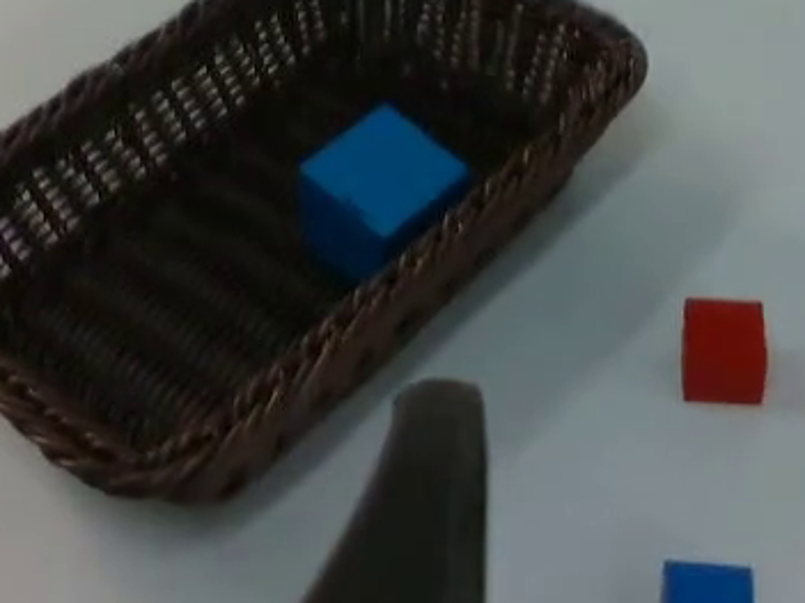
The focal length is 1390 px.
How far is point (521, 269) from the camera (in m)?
0.59
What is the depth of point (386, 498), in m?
0.10
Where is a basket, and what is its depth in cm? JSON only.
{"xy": [108, 269], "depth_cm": 59.2}
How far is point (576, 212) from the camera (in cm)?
61.2
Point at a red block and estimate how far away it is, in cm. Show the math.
Location: (725, 347)
Edge pixels: (722, 403), (727, 302)
Size in pixels = sqrt((727 - 722)^2 + (403 - 302)^2) = 101 px
True size ≈ 3.8 cm
Depth = focal length * true size / size in pixels = 1390 * 3.8 / 101 = 52.3 cm
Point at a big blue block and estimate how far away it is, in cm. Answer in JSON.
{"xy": [374, 186], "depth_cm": 54.2}
